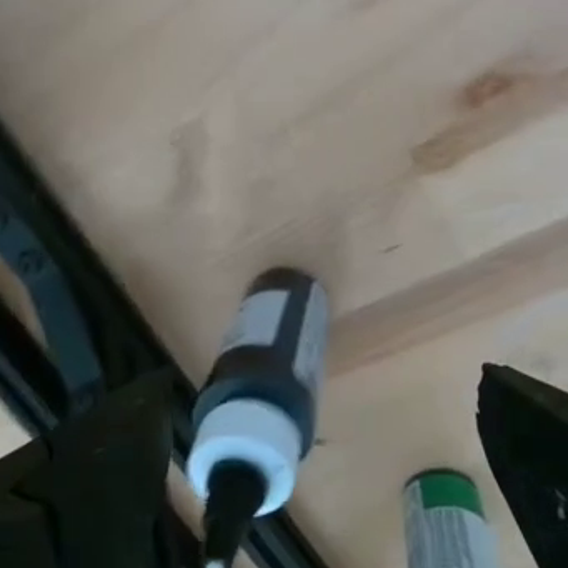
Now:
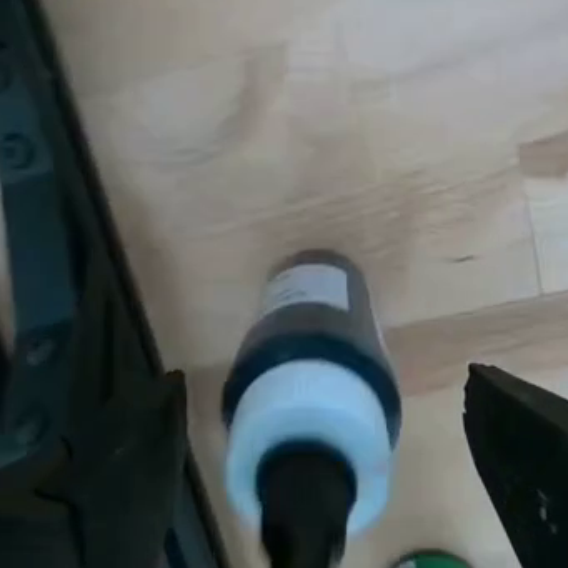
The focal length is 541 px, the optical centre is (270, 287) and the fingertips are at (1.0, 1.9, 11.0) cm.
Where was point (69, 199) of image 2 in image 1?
[77, 285]
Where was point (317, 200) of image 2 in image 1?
[264, 230]
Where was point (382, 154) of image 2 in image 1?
[303, 183]
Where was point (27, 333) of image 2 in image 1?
[75, 391]
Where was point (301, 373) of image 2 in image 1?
[232, 412]
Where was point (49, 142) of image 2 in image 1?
[48, 249]
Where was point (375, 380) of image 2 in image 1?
[287, 404]
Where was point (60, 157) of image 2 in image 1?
[60, 257]
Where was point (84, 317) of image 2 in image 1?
[107, 373]
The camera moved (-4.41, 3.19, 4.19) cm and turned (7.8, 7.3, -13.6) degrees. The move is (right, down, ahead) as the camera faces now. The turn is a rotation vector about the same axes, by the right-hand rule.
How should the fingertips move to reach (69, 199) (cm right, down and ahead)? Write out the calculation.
In image 1: (77, 285)
Lens distortion: small
Corrected for the turn = (77, 285) rotated by (-7.8, -7.3, 13.6) degrees = (-8, 304)
Shift in y = 304 - 199 = 105 px
Pixels from centre = 304 - 287 = 17 px
Depth = (focal length * move down - pixels from centre * move ahead) / shift = (541 * 3.19 - 17 * 4.19) / 105 = (1725.79 - 71.23) / 105 = 1654.56 / 105 = 15.8 cm
Right of the camera = (x - centre x) * depth / focal length = (69 - 270) * 15.8 / 541 = -5.9 cm
Down from the camera = (y - centre y) * depth / focal length = (199 - 287) * 15.8 / 541 = -2.6 cm
Offset = (right, down, depth) - fingertips = (-5.9, -2.6, 15.8) - (1.0, 1.9, 11.0) = (-6.9, -4.5, 4.8) cm
Between the fingers? no
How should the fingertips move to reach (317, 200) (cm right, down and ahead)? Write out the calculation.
In image 1: (264, 230)
Lens distortion: small
Corrected for the turn = (264, 230) rotated by (-7.8, -7.3, 13.6) degrees = (200, 295)
Shift in x = 200 - 317 = -117 px
Pixels from centre = 200 - 270 = -70 px
Depth = (focal length * move right - pixels from centre * move ahead) / shift = (541 * (-4.41) - (-70) * 4.19) / (-117) = (-2385.81 - (-293.3)) / (-117) = -2092.51 / (-117) = 17.9 cm
Right of the camera = (x - centre x) * depth / focal length = (317 - 270) * 17.9 / 541 = 1.6 cm
Down from the camera = (y - centre y) * depth / focal length = (200 - 287) * 17.9 / 541 = -2.9 cm
Offset = (right, down, depth) - fingertips = (1.6, -2.9, 17.9) - (1.0, 1.9, 11.0) = (0.6, -4.8, 6.9) cm
Between the fingers? no
